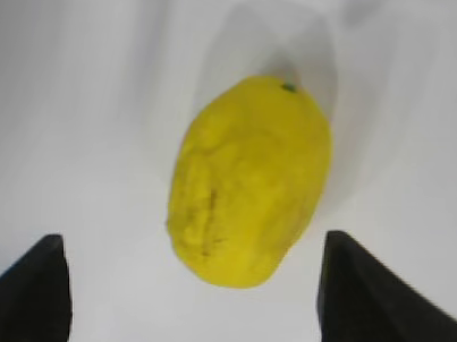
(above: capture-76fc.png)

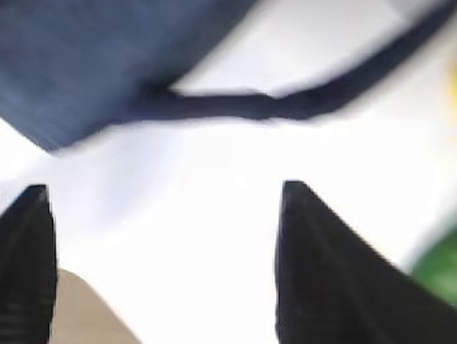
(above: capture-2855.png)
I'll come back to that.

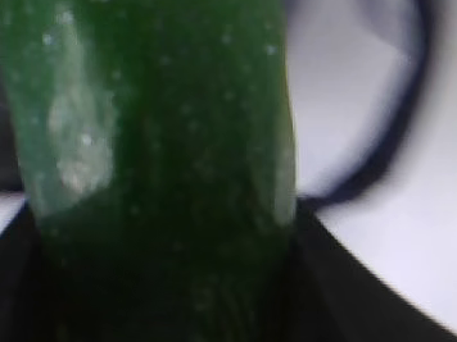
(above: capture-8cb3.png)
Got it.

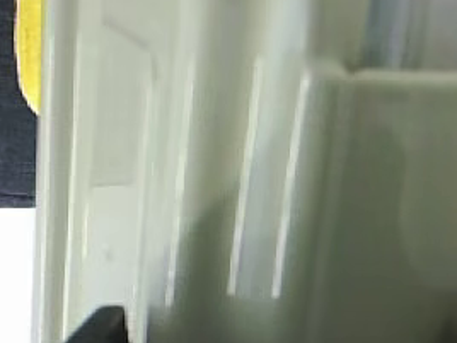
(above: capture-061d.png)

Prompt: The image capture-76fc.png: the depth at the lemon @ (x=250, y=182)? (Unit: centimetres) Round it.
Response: approximately 16cm

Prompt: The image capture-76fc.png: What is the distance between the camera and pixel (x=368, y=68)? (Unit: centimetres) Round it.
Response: approximately 19cm

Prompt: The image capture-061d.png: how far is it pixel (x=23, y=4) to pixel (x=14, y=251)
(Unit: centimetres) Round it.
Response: approximately 28cm

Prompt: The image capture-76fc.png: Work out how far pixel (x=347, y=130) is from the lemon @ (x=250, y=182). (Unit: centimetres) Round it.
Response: approximately 5cm

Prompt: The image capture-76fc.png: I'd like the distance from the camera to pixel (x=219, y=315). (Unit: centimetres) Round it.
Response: approximately 23cm

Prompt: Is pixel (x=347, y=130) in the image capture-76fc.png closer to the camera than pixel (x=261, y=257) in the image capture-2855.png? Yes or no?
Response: yes

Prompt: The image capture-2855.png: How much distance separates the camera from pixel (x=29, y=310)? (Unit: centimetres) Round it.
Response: approximately 10cm

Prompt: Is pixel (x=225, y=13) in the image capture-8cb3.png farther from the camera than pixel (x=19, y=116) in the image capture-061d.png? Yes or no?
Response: no

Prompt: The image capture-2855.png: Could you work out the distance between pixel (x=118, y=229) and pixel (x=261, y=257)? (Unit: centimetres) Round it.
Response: approximately 13cm

